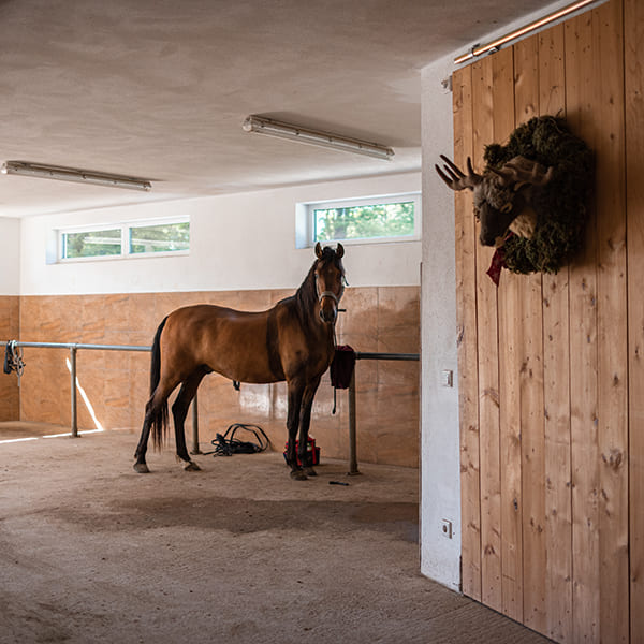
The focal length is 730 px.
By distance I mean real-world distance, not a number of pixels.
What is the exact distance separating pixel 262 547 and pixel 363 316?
2845mm

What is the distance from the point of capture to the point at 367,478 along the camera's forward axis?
5348 mm

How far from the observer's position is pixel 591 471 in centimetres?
236

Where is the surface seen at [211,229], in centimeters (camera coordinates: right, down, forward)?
(-108, -91, 713)

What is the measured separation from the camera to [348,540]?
3793 mm

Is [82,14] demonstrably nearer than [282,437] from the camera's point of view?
Yes

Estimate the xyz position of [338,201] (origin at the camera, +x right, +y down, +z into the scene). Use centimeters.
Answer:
(15, -107, 644)

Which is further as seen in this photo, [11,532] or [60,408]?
[60,408]

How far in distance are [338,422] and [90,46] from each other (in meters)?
3.95

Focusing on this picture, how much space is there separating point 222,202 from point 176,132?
249cm

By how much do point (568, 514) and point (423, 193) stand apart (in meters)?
1.54

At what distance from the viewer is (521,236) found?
249 cm

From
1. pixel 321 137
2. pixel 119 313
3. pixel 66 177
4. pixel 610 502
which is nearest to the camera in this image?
pixel 610 502

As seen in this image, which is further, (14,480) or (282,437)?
(282,437)

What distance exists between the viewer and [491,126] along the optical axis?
9.25ft

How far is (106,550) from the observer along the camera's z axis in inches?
143

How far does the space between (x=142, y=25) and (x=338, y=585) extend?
7.91 feet

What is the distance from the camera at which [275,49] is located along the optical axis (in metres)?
3.10

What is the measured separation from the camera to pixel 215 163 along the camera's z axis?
18.1 feet

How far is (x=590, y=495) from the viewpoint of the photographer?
2.36m

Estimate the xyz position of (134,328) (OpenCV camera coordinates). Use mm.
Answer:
(-1968, 73, 7656)

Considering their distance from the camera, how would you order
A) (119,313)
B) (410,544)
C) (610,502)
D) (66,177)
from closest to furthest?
(610,502)
(410,544)
(66,177)
(119,313)

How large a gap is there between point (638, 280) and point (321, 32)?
158 centimetres
